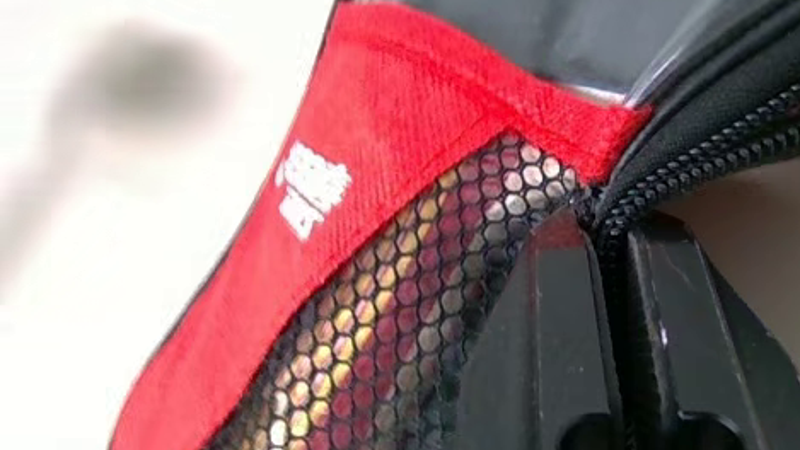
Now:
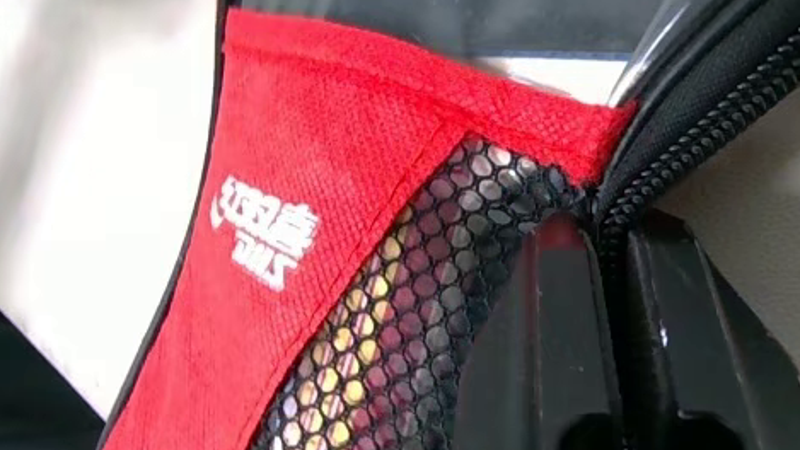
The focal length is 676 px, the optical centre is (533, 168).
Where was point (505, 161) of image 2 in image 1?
moved
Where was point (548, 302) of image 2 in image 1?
on the gripper
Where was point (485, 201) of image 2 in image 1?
moved
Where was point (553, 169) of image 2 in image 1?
moved
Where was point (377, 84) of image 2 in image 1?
moved
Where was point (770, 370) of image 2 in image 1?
on the gripper
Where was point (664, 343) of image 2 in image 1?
on the gripper
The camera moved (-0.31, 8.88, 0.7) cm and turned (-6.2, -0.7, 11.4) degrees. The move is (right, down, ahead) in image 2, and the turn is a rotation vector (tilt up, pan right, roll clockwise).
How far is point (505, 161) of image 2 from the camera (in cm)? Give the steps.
Match in image 1: it moved, so can't triangulate
Depth ≈ 9.7 cm
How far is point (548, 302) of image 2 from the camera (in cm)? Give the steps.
Match in image 1: it moves with the camera, so can't triangulate
Depth ≈ 6.9 cm
